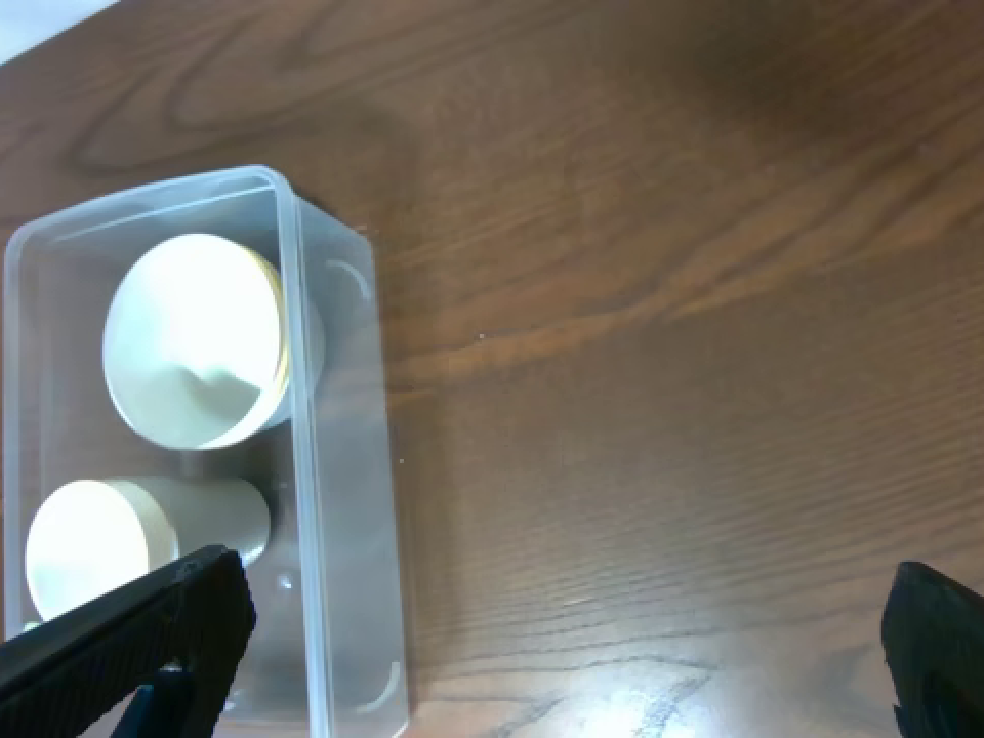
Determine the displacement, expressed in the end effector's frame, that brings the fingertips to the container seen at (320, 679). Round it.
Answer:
Move the gripper 11 centimeters left, 18 centimeters down and 14 centimeters forward.
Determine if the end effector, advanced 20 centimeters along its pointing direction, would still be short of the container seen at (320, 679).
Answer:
No.
